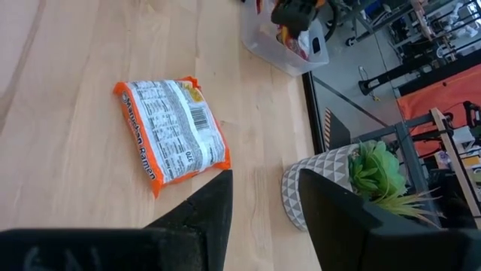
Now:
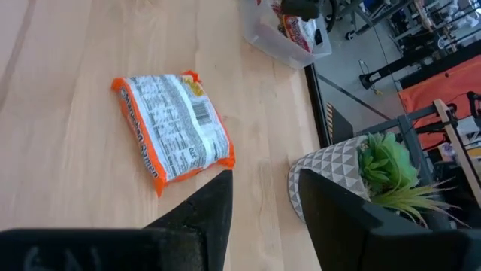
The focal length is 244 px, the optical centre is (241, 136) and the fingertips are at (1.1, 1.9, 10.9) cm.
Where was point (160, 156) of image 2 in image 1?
[158, 159]
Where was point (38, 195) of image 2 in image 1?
[40, 195]
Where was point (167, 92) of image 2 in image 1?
[167, 98]
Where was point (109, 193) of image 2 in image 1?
[107, 195]
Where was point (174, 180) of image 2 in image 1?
[170, 182]
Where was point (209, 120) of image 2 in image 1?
[206, 126]
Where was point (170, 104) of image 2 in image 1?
[170, 109]
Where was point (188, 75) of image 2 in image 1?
[187, 81]
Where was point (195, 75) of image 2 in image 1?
[194, 81]
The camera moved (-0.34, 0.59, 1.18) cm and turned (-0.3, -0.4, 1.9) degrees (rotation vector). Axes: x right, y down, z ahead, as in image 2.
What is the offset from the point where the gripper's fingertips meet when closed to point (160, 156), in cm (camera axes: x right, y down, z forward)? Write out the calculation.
Same point in image 1: (158, 159)
Lens distortion: small
Corrected for the turn = (158, 159) rotated by (0.3, 0.4, -1.9) degrees = (161, 160)
Parallax in y = 160 − 156 = 4 px, too small to triangulate
Depth by eye ≈ 25.4 cm
Right of the camera = (x − centre x) × depth ÷ focal length = (160 − 241) × 25.4 ÷ 244 = -8.4 cm
Down from the camera = (y − centre y) × depth ÷ focal length = (156 − 136) × 25.4 ÷ 244 = 2.1 cm
From the fingertips = (right, down, depth) − fingertips = (-8.4, 2.1, 25.4) − (1.1, 1.9, 10.9) = (-9.5, 0.2, 14.5) cm
Would closing now pinch that exact spot? no
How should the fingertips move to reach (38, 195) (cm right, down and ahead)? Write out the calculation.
Same point in image 1: (40, 195)
Lens distortion: small
Corrected for the turn = (40, 195) rotated by (0.3, 0.4, -1.9) degrees = (45, 200)
Parallax in x = 45 − 38 = 7 px, too small to triangulate
Depth by eye ≈ 20.0 cm
Right of the camera ≈ -16.8 cm
Down from the camera ≈ 4.9 cm
From the fingertips = (right, down, depth) − fingertips = (-16.8, 4.9, 20.0) − (1.1, 1.9, 10.9) = (-17.9, 3.0, 9.1) cm
Would closing now pinch that exact spot? no
